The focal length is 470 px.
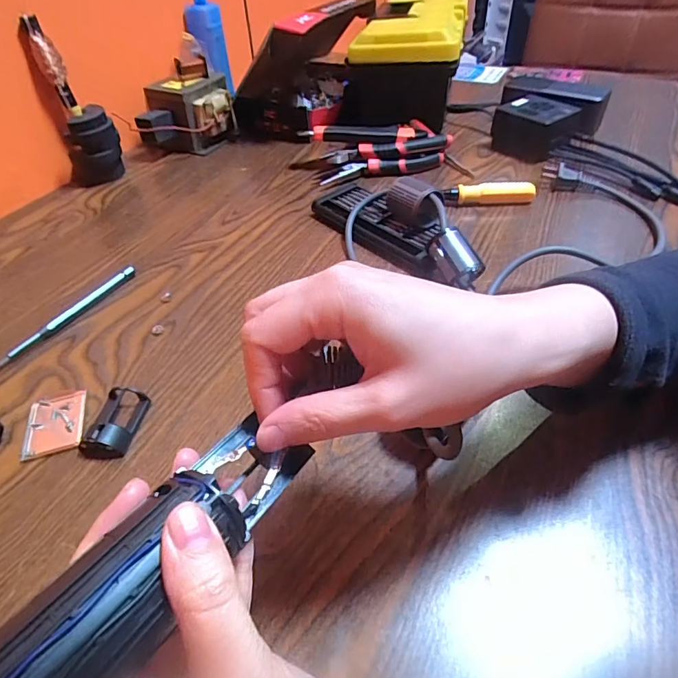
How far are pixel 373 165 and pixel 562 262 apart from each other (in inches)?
9.60

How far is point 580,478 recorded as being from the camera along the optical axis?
0.28 metres

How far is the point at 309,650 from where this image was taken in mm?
224

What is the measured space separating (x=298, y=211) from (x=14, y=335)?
0.29m

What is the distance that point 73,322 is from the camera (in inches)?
15.07

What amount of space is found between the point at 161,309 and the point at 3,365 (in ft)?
0.40

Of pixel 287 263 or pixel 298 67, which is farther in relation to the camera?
pixel 298 67

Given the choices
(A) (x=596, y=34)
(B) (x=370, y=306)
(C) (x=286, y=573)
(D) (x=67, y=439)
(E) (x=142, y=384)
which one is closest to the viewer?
(B) (x=370, y=306)

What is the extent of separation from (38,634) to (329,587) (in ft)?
0.50

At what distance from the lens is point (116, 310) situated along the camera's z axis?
394 mm

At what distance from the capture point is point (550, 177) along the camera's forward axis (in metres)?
0.50

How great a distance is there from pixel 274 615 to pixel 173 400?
157 millimetres

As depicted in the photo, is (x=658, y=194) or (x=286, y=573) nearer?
(x=286, y=573)

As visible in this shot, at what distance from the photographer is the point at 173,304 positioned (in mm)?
400

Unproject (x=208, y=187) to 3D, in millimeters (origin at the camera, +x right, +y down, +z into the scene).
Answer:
(-157, -182, 549)

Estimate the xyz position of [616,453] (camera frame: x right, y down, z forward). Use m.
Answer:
(0.169, 0.069, 0.290)

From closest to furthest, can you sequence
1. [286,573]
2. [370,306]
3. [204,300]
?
1. [370,306]
2. [286,573]
3. [204,300]

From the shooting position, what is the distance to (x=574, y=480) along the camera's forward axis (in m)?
0.28

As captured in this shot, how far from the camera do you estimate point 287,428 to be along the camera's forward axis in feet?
0.57

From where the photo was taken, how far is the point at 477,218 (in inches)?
19.49

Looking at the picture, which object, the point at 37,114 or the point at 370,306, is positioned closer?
the point at 370,306

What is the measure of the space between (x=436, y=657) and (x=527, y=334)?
0.515 feet

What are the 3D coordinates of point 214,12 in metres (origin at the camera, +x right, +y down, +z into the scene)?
(-0.174, -0.456, 0.628)
